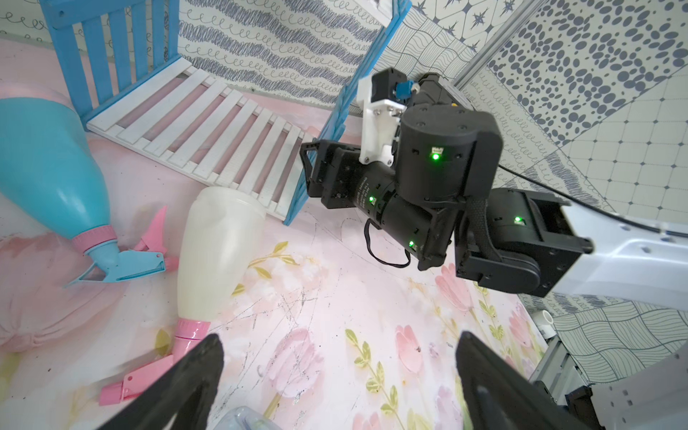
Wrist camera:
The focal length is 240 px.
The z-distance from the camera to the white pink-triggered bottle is 26.3 centimeters.
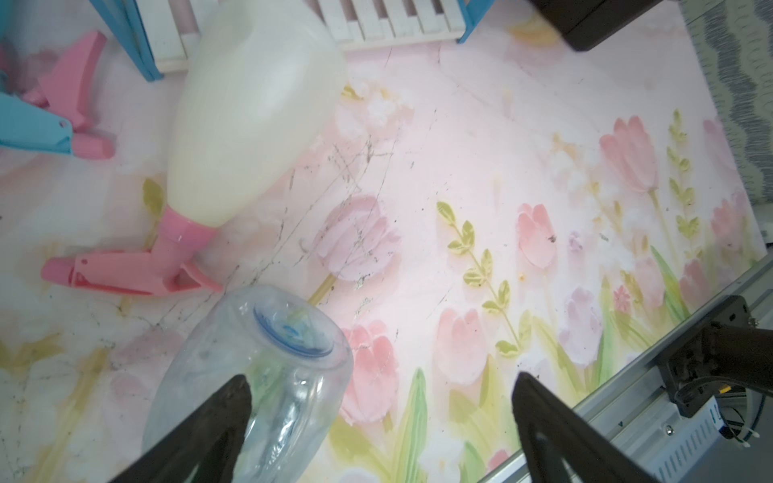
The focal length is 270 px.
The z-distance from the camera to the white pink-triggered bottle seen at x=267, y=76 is 14.8 centimeters.
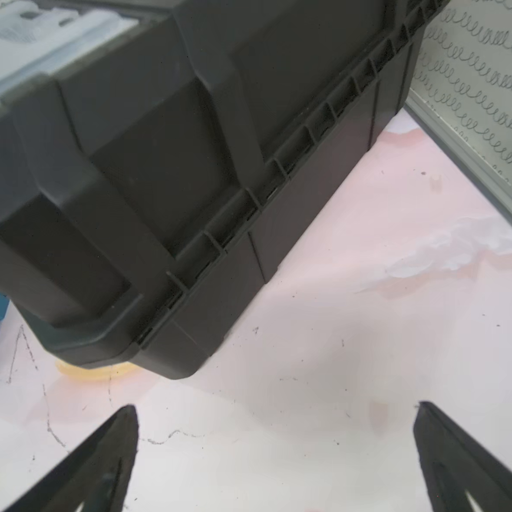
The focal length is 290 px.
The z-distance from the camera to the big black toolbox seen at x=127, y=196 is 11.2 centimeters.
